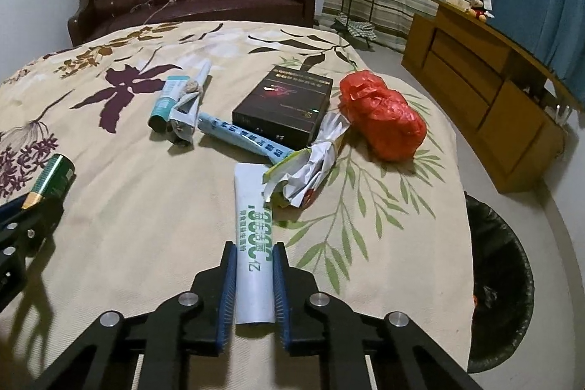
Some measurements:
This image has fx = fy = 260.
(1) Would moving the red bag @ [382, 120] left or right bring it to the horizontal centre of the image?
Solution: left
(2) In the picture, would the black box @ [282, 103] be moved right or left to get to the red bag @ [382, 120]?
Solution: right
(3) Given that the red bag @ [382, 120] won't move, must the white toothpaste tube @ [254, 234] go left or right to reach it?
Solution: right
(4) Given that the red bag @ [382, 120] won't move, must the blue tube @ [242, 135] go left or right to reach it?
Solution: right
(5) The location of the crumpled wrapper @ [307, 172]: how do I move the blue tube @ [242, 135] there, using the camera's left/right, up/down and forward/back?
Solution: 0.037 meters right, 0.025 meters down, 0.024 meters back
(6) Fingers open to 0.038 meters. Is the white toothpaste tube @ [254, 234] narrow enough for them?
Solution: yep
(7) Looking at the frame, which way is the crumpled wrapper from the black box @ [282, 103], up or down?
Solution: down
